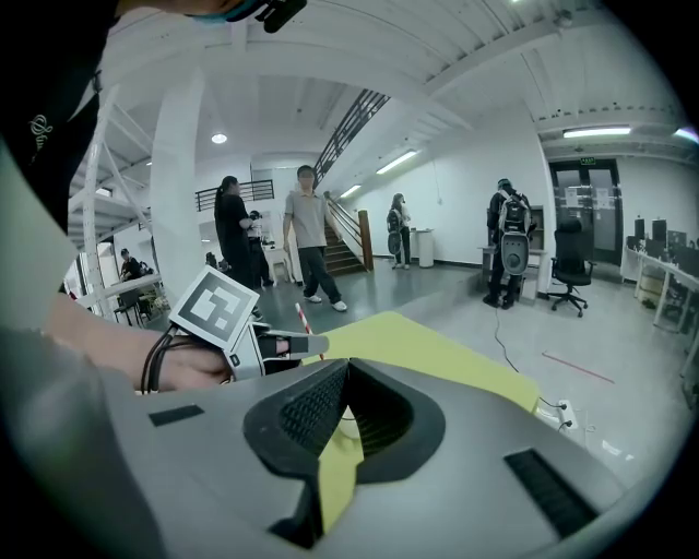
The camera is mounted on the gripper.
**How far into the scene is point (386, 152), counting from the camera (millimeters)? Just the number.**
3037

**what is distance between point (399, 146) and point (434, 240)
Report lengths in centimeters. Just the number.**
214.2

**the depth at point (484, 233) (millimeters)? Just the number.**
2283

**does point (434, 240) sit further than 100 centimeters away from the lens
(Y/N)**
Y

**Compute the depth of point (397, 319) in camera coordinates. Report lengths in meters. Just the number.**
0.677

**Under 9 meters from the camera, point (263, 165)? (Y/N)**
Y

